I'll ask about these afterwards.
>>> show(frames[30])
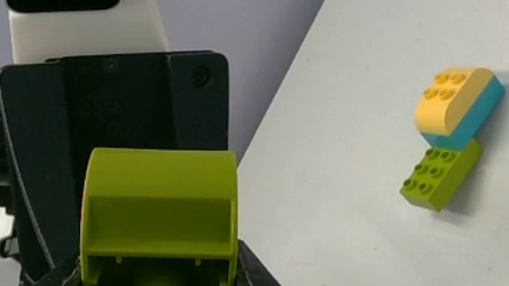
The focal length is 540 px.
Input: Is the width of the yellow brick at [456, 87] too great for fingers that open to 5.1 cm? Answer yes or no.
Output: No.
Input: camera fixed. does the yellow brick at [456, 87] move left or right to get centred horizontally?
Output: Left.
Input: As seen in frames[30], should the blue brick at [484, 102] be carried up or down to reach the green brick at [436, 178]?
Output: Down.
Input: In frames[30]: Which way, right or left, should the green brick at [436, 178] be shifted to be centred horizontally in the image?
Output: Left.
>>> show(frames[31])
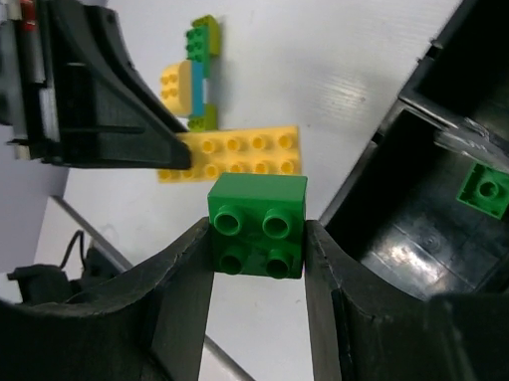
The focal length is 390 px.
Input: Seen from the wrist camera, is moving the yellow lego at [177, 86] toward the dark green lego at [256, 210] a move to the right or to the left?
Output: Right.
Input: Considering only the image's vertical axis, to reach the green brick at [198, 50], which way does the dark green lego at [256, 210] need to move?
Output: Up.
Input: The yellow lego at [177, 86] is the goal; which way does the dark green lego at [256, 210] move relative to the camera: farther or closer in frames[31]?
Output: Farther.
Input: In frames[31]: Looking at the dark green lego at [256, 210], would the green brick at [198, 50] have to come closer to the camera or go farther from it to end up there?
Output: Closer.
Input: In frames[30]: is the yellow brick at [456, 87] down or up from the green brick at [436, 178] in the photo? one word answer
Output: Up.
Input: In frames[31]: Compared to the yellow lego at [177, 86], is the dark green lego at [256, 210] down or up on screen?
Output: Down.
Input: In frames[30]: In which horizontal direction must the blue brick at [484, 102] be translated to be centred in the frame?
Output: Left.
